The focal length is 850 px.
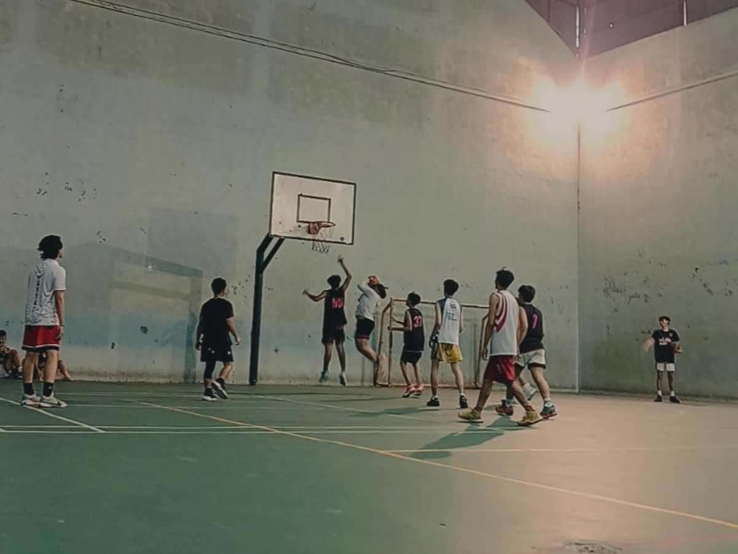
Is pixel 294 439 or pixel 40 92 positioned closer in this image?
pixel 294 439

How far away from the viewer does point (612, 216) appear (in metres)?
22.4

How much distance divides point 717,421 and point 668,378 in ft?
19.5

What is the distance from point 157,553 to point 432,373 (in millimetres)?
9742

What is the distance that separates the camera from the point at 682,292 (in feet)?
66.8

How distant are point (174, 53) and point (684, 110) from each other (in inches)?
476

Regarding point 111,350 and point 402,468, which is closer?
point 402,468

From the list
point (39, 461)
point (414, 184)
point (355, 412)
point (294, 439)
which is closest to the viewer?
point (39, 461)

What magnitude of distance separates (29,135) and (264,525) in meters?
14.3

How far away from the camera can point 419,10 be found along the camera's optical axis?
21188mm

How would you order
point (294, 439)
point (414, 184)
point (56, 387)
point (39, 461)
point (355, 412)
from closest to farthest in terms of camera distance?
point (39, 461) < point (294, 439) < point (355, 412) < point (56, 387) < point (414, 184)

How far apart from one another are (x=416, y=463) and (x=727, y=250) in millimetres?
15183

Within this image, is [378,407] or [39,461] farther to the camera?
[378,407]

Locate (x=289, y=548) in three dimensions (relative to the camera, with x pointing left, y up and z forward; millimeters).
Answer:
(332, -1140, 3586)

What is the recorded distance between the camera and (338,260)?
63.4 ft

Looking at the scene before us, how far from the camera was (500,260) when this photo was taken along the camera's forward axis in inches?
859

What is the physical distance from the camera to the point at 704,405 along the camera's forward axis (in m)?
17.5

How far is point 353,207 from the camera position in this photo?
1916 centimetres

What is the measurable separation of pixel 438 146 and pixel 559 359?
21.6 ft

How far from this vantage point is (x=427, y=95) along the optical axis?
21125mm

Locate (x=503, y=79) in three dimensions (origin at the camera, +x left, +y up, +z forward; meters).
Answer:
(-3.56, 5.21, 22.50)

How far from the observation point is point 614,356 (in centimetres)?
2216

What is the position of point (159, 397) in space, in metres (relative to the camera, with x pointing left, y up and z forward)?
(3.19, -1.84, 13.01)
